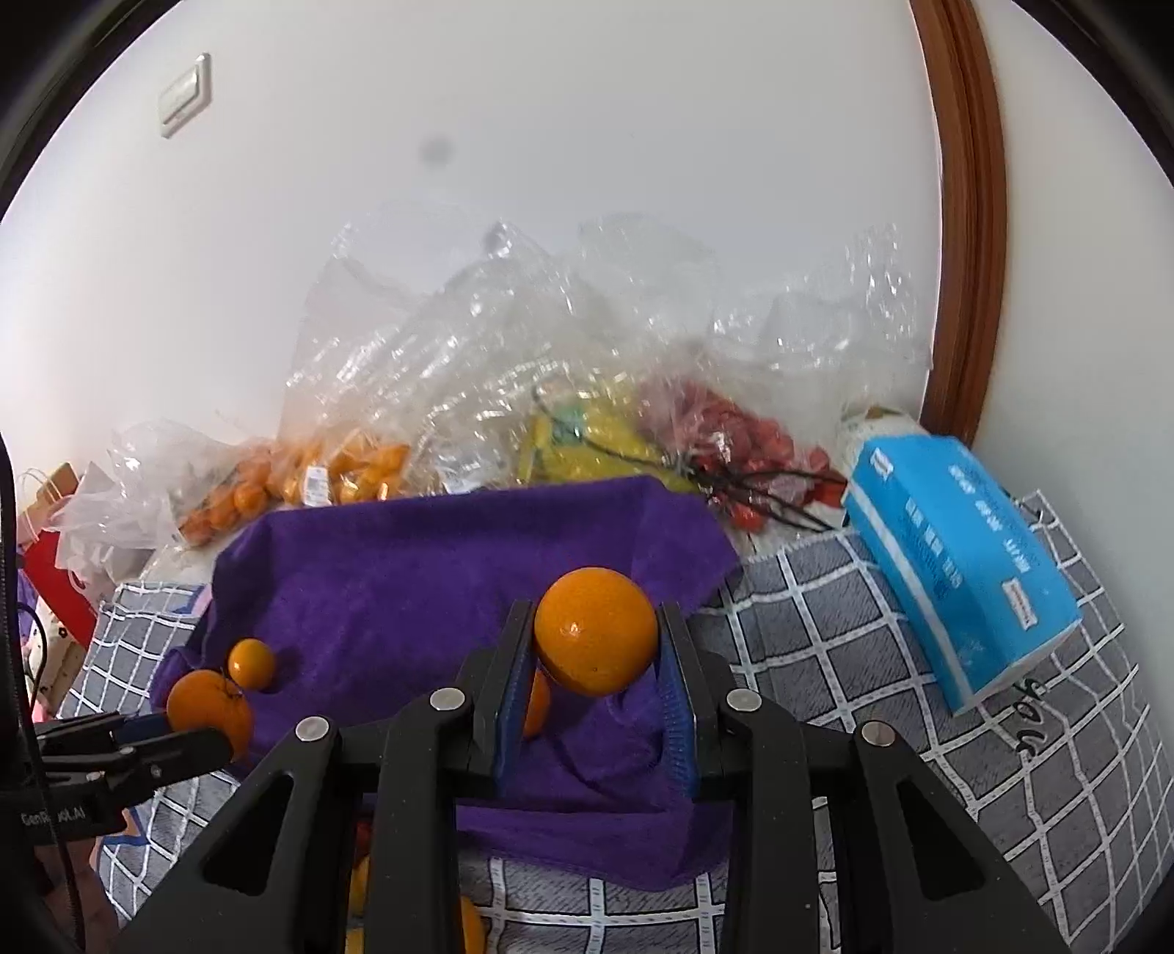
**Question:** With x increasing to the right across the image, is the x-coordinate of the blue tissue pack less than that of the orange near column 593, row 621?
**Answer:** no

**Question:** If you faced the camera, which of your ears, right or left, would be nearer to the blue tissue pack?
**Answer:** left

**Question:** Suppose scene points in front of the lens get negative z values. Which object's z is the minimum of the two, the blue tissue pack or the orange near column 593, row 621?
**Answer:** the blue tissue pack

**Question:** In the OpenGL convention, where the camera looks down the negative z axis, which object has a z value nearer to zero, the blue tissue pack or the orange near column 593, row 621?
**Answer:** the orange

